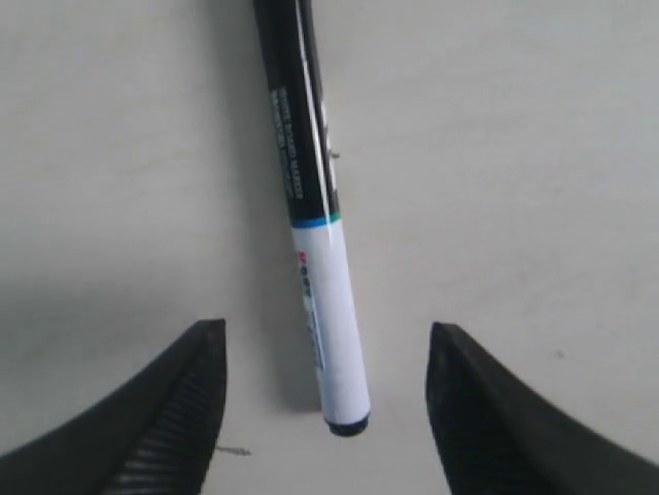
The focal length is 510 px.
Prompt: What depth would a depth sensor at the camera report for the point at (255, 421)?
A. 37.7 centimetres B. 11.3 centimetres C. 25.3 centimetres D. 16.9 centimetres
Response: D.

Prompt: How far back from the lens is the point at (528, 93)?
A. 14.8 centimetres B. 7.4 centimetres
Response: A.

Prompt: How far into the scene is the point at (491, 173), counting from the camera?
A. 15.3 centimetres B. 57.3 centimetres C. 111.0 centimetres D. 29.6 centimetres
Response: A.

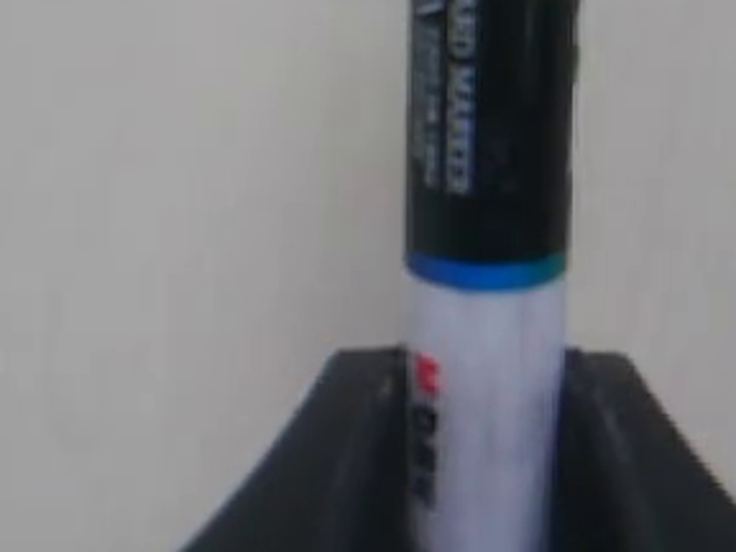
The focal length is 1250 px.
Prompt: What depth would a depth sensor at the camera report for the point at (732, 438)?
A. 15.8 centimetres B. 28.2 centimetres
Response: A.

Prompt: How far back from the lens is the point at (596, 72)?
A. 9.7 centimetres B. 14.7 centimetres C. 22.3 centimetres
Response: B.

Prompt: How far into the scene is the point at (134, 274), counting from the camera?
A. 27.8 centimetres B. 10.5 centimetres C. 17.0 centimetres
Response: C.

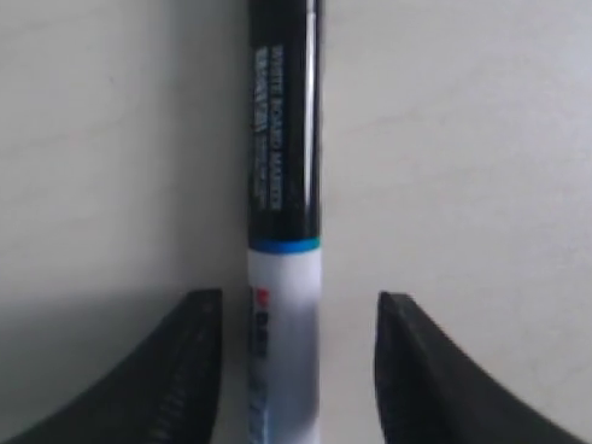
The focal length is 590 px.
Prompt: What depth would a depth sensor at the camera report for the point at (115, 286)?
A. 11.8 centimetres B. 5.7 centimetres C. 2.8 centimetres
Response: A.

Prompt: How far back from the lens is the point at (41, 116)?
A. 16.2 centimetres B. 10.9 centimetres
Response: B.

Prompt: How far into the scene is the point at (351, 82), counting from the camera?
A. 56.6 centimetres B. 12.1 centimetres C. 26.2 centimetres
Response: B.

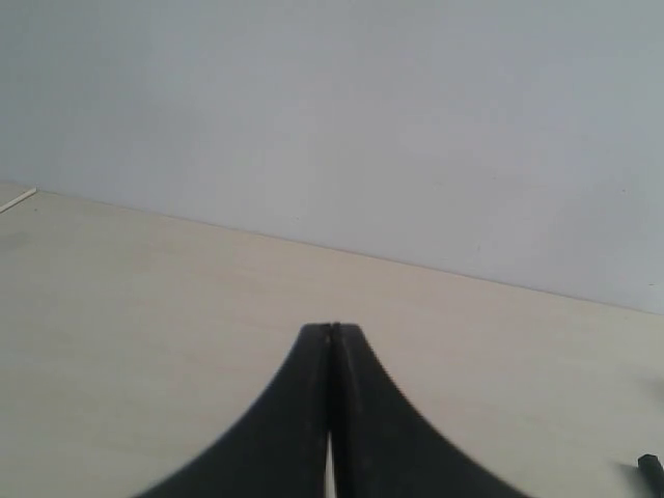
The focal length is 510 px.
Prompt: What depth would a depth sensor at the camera report for the point at (346, 125)?
A. 107.8 centimetres B. 62.1 centimetres
Response: B.

Prompt: How far back from the lens is the point at (183, 338)?
A. 46.6 centimetres B. 84.0 centimetres
Response: A.

Prompt: How far into the scene is the point at (264, 211), counting from the camera?
A. 68.2 centimetres B. 28.4 centimetres C. 44.1 centimetres
Response: A.

